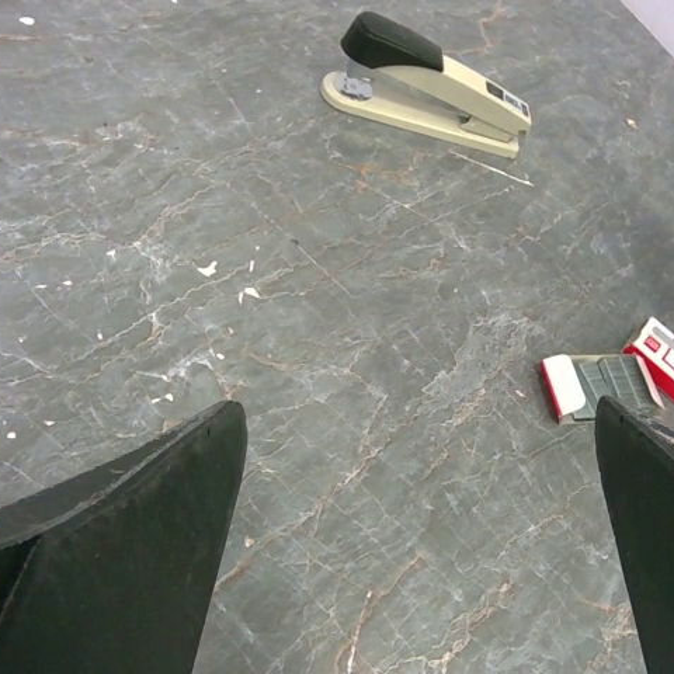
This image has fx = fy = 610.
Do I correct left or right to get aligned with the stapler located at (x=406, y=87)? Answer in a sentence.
From the hand's current position, the stapler located at (x=406, y=87) is to the left.

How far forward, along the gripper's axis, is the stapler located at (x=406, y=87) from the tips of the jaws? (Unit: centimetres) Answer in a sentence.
The forward distance from the fingertips along the approach axis to the stapler located at (x=406, y=87) is 34.3 centimetres.

